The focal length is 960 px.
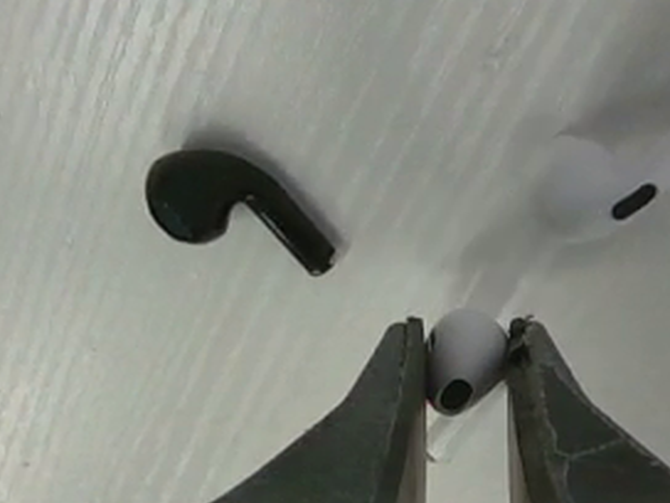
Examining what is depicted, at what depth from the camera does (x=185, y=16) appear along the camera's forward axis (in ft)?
0.50

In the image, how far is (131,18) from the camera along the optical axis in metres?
0.15

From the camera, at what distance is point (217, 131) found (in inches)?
6.31

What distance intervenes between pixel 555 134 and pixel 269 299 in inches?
2.29

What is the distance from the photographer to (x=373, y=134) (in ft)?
0.51

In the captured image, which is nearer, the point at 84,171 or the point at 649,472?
the point at 649,472

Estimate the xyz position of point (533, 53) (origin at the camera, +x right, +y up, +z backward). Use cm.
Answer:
(3.0, 3.0, -14.3)

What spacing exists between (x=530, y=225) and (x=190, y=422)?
77 mm

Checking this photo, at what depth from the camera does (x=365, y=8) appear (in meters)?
0.15

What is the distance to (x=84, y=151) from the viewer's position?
0.548 ft

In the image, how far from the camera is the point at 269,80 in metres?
0.15

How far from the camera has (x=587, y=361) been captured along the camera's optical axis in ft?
0.54

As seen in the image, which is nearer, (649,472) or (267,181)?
(649,472)

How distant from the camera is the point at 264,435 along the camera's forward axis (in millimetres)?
187

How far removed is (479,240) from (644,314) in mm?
31

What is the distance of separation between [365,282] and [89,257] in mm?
49

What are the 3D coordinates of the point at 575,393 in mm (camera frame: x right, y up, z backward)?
(28, -16, -109)

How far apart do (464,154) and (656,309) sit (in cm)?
4.3

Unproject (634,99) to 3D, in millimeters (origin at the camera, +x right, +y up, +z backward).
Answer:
(46, 23, -143)

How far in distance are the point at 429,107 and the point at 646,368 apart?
0.06 meters
